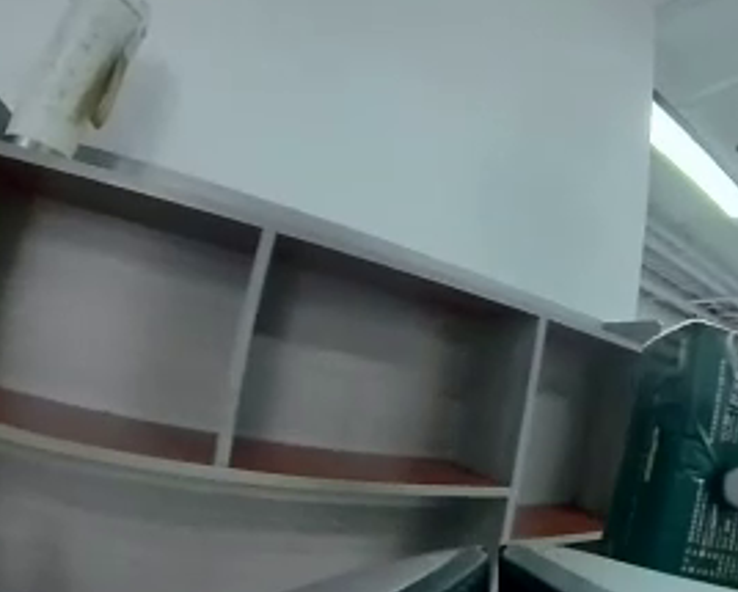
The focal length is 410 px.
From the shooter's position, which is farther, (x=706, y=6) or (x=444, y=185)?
(x=706, y=6)

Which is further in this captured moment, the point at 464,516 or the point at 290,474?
the point at 464,516

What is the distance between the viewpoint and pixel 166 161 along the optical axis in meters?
0.481

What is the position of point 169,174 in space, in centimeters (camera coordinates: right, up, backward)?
(-22.7, 13.8, -47.1)

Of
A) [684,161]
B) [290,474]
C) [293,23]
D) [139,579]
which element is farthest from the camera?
[684,161]

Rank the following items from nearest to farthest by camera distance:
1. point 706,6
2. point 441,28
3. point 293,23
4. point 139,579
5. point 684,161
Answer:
1. point 139,579
2. point 293,23
3. point 441,28
4. point 706,6
5. point 684,161

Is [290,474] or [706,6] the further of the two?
[706,6]

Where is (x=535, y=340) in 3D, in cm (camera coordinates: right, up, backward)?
(19.1, -4.9, -45.2)

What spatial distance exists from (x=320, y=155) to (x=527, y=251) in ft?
1.107

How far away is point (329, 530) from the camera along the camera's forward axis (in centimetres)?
47.7

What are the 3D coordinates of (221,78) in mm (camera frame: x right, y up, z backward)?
(-191, 270, -510)

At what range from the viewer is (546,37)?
0.696 meters

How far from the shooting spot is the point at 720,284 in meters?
3.134

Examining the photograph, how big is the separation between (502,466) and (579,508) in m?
0.265

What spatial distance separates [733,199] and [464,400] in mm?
2218

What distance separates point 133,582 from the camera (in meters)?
0.406

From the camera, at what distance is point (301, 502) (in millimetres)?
473

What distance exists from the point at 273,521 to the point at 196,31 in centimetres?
61.1

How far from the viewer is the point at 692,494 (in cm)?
14.7

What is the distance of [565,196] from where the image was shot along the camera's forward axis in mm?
664

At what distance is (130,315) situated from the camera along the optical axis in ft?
1.486

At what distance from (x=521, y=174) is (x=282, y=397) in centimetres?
49.1

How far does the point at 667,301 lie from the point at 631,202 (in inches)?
153.42
